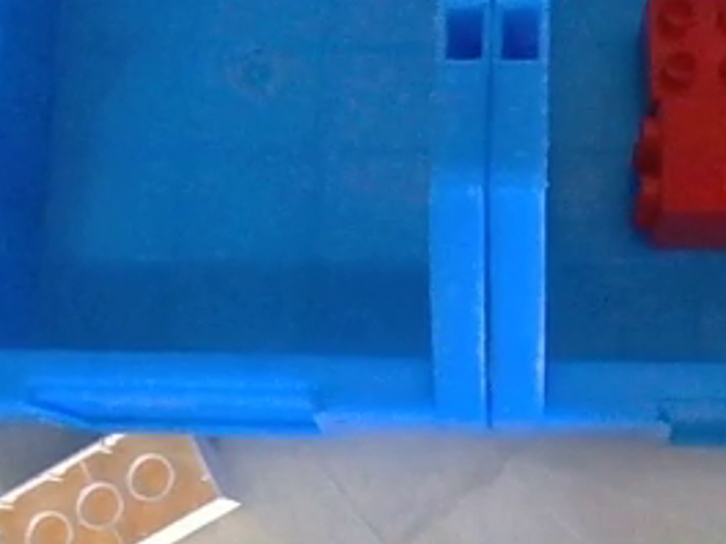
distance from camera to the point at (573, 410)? 0.245 m.
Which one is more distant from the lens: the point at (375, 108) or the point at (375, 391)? The point at (375, 108).
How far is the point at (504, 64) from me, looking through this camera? 0.212 m.
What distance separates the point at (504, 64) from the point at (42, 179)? 0.179 m.
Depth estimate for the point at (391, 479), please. 0.304 m.
